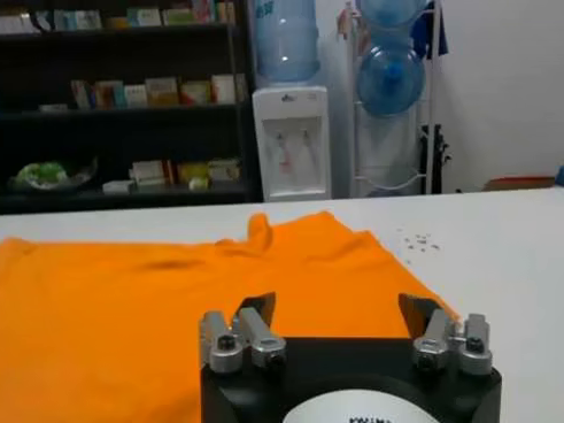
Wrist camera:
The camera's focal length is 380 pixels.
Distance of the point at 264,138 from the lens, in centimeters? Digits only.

155.2

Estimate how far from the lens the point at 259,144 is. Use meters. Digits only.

1.555

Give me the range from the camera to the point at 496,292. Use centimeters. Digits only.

33.1

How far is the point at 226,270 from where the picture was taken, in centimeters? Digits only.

41.9

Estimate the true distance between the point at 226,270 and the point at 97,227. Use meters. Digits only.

0.270

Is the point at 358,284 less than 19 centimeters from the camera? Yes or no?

No.

